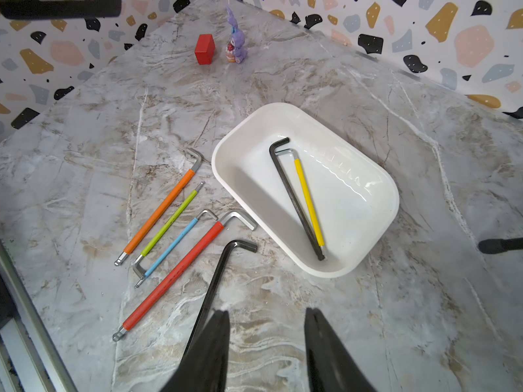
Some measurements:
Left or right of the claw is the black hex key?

Pretty sure it's right.

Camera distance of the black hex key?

Somewhere near 34.7 cm.

